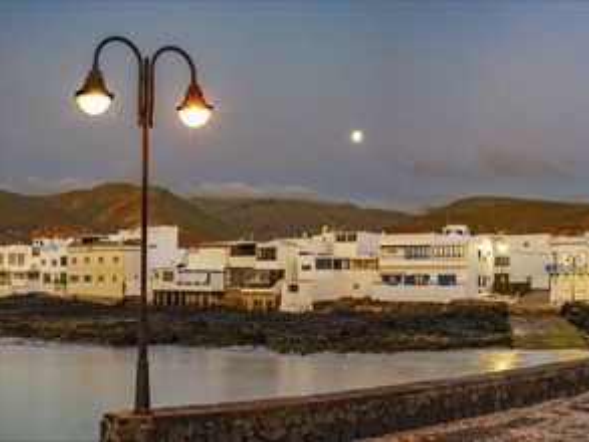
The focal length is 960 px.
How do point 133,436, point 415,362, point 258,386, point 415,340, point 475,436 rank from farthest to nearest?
point 415,340
point 415,362
point 258,386
point 475,436
point 133,436

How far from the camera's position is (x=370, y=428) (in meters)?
13.4

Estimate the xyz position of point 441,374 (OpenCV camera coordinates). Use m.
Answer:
(6.20, 6.54, 41.62)

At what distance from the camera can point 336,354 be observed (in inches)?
1918

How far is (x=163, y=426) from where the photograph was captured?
10.8 metres

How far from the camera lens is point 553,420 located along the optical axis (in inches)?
617

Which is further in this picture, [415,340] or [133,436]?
[415,340]

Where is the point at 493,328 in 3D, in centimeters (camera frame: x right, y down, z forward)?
(1217, 662, 6051)

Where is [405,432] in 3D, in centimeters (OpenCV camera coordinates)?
(157, 305, 1400)

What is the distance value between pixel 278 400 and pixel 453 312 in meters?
61.5

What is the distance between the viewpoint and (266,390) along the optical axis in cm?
3739

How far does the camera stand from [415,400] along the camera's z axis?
1435cm

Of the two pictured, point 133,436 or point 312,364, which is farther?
point 312,364

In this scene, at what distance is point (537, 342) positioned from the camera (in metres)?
51.7

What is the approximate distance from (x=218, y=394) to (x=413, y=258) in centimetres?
4592

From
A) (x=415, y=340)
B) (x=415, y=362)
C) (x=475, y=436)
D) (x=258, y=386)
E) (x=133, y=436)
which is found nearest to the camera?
(x=133, y=436)

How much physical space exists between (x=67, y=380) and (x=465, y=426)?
29671 mm

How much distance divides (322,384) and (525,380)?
21.8 m

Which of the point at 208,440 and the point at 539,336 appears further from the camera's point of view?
the point at 539,336

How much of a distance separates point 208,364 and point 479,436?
32710mm

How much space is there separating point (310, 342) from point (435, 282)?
2953 centimetres

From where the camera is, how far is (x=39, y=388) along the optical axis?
3940 centimetres

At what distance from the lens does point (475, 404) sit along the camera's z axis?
51.5 feet
